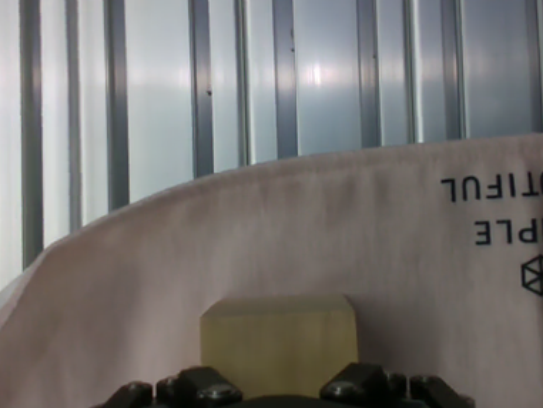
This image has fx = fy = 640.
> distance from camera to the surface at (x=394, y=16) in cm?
30.4 centimetres.
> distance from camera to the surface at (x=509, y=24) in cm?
30.2 centimetres.
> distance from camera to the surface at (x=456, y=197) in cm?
29.2 centimetres.
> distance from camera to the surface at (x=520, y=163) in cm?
28.9 centimetres.
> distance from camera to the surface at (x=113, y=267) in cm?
29.3 centimetres.
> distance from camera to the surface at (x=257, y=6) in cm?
30.6 centimetres.
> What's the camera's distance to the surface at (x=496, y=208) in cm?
29.1 centimetres.
